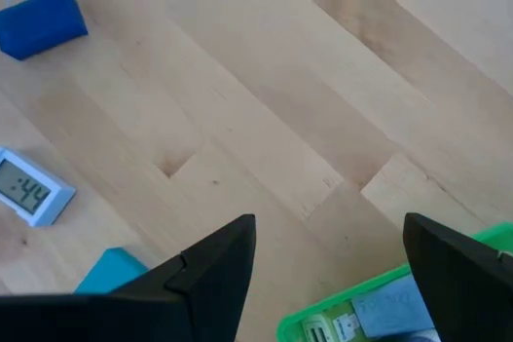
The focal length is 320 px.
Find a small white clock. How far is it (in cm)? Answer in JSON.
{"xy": [29, 189], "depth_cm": 23.5}
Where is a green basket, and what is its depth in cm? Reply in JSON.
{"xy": [503, 237], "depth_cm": 18.4}
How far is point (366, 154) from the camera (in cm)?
24.8
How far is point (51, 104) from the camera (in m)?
0.259
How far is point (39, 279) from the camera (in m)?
0.238
